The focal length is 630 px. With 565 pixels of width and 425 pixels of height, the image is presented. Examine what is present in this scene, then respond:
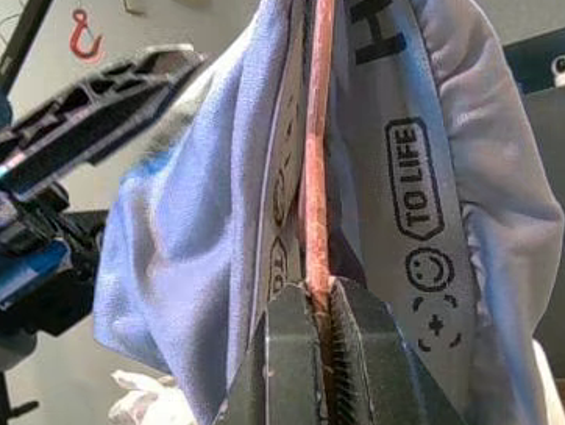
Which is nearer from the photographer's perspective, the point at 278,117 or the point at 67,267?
the point at 278,117

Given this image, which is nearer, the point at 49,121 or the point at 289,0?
the point at 289,0

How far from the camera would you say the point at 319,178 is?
0.436 ft

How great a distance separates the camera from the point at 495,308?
169mm

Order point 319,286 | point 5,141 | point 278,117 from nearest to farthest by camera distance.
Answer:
point 319,286 < point 278,117 < point 5,141

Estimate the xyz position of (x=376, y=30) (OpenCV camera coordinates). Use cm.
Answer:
(2.3, -4.4, 15.5)

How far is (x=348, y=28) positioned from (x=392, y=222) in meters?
0.050

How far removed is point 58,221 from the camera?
0.221 meters

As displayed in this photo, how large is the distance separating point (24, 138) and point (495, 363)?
0.508 feet

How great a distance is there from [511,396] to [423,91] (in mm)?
90

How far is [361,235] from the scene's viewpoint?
6.53 inches

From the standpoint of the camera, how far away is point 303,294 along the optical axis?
0.094m

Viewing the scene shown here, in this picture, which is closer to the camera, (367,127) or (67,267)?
(367,127)

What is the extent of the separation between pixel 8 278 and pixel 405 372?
0.173m

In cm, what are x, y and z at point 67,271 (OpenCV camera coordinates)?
(-7.4, 2.0, 21.6)

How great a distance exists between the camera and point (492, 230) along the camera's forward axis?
0.547 feet

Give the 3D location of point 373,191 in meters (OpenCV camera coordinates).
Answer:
(0.023, -0.005, 0.164)

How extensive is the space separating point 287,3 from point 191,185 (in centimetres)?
5.3

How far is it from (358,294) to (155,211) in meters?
0.090

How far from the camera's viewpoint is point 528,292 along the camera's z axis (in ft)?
0.560

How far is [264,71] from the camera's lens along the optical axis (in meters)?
0.140

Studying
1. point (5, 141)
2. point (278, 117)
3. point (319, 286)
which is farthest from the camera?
point (5, 141)

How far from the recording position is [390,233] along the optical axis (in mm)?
166
